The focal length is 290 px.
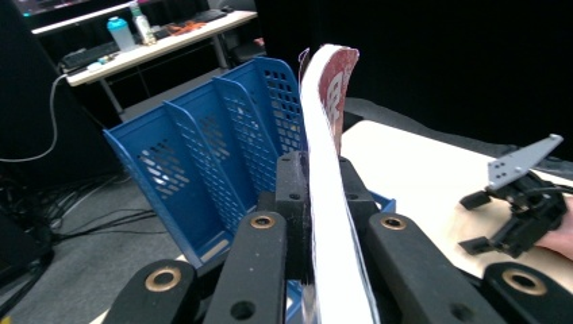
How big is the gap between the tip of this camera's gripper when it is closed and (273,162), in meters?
0.332

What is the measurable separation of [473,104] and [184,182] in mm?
1341

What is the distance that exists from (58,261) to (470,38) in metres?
2.100

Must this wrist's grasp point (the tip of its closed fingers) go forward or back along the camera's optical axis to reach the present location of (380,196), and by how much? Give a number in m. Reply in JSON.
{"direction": "forward", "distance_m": 0.318}

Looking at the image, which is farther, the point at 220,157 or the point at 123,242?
the point at 123,242

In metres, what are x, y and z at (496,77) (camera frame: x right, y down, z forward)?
(0.846, -0.341, 1.171)

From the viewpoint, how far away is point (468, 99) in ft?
4.297

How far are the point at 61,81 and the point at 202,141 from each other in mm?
1389

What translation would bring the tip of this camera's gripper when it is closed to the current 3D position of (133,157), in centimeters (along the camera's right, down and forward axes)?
(-21.6, -1.4, 28.0)

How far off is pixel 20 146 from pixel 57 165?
179 mm

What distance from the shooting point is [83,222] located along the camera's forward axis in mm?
1614

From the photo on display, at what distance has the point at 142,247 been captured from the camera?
1380 mm

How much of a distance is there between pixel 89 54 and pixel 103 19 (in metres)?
0.220

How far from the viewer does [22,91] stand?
4.394 feet

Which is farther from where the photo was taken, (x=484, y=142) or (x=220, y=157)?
(x=484, y=142)

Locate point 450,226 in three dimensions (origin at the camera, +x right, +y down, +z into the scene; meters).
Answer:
(0.265, 0.103, 0.471)

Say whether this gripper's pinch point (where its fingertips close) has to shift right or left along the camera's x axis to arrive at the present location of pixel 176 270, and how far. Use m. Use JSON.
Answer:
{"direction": "left", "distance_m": 0.033}

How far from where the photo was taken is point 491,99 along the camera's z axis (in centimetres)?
123.9

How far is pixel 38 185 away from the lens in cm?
166.2

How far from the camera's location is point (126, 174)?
1.895 meters

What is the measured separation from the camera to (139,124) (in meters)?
0.386

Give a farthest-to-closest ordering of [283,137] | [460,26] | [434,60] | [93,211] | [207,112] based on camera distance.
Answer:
[93,211] → [434,60] → [460,26] → [283,137] → [207,112]

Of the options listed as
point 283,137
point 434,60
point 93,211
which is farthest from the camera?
point 93,211

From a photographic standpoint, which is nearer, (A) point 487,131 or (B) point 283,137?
(B) point 283,137

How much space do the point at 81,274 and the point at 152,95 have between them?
109.0 cm

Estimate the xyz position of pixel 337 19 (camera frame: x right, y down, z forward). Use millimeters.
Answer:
(268, -756, 1546)

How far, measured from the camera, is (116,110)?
5.511 feet
